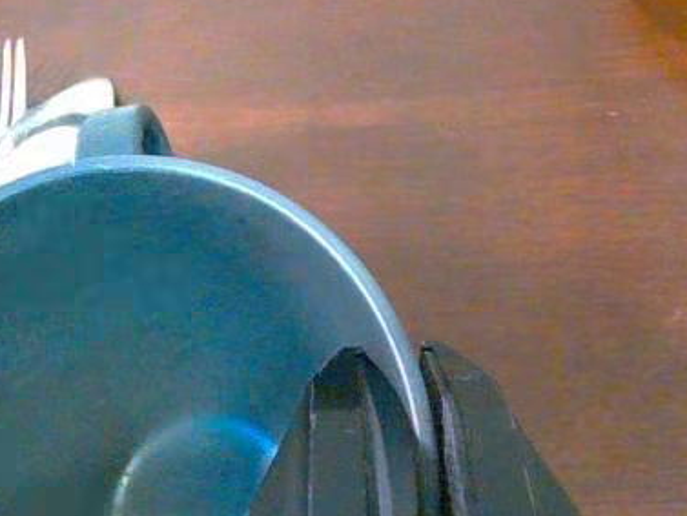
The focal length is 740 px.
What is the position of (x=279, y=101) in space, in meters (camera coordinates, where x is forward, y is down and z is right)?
(0.265, -0.056, -0.023)

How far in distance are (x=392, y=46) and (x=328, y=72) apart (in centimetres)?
2.4

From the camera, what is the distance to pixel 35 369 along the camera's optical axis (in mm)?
138

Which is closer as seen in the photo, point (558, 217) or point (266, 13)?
point (558, 217)

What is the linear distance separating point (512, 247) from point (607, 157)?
3.8 centimetres

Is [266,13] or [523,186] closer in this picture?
[523,186]

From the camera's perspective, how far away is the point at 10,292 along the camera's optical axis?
127 millimetres

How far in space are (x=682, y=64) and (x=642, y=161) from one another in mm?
36

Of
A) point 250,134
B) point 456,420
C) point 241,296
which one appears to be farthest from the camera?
point 250,134

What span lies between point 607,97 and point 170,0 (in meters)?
0.198

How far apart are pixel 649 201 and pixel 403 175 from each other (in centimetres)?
6.9

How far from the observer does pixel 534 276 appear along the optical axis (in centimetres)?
19.5

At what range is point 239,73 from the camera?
11.09 inches

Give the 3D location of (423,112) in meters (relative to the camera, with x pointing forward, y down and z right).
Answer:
(0.240, -0.047, 0.025)

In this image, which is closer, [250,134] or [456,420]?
[456,420]

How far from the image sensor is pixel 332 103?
0.256 meters

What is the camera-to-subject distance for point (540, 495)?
0.075 metres

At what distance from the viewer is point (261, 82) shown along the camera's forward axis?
0.902ft

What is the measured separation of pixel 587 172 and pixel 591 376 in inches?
2.39

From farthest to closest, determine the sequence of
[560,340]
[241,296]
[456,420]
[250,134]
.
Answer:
[250,134]
[560,340]
[241,296]
[456,420]

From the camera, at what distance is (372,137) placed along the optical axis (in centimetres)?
24.0

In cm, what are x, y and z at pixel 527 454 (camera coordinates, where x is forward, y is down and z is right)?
(8.0, 2.1, 2.0)

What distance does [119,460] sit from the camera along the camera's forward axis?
0.153m
